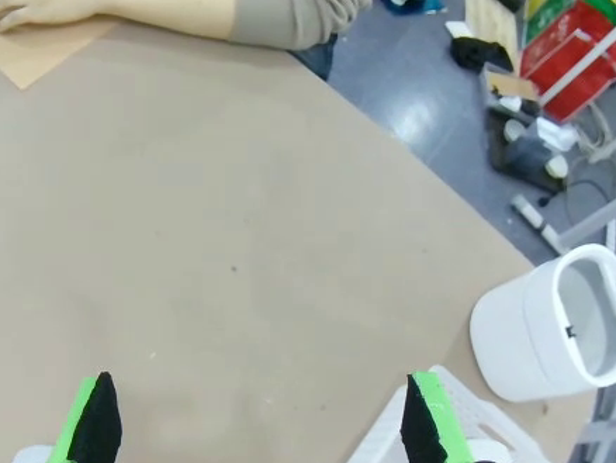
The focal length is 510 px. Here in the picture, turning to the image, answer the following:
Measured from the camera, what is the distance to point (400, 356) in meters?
0.499

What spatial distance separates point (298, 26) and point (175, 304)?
34.2cm

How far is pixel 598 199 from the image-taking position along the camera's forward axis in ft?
6.569

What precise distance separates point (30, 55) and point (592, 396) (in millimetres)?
794

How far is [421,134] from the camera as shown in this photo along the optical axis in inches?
70.77

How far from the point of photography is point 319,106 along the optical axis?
22.94 inches

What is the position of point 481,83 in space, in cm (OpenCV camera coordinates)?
(73.2, -61.6, 200.7)

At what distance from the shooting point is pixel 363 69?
1.830 meters

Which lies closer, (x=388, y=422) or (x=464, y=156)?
(x=388, y=422)

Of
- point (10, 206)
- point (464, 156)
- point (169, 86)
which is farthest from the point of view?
point (464, 156)

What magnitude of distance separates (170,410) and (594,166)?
2228mm

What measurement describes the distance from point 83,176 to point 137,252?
0.315ft

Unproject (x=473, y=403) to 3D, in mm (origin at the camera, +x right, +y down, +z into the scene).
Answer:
(150, 152, 427)

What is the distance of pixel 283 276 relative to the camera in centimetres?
49.3

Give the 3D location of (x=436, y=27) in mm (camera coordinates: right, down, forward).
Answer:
(569, -884, 2067)

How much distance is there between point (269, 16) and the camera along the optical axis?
1.789ft

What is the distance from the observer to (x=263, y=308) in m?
0.475

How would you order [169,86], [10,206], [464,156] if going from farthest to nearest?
[464,156]
[169,86]
[10,206]

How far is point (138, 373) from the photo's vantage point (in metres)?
0.418

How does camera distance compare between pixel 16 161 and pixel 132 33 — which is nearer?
pixel 16 161

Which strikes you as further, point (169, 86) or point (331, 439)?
point (169, 86)

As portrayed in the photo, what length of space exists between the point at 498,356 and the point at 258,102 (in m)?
0.375

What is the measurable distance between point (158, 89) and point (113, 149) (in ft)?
0.295
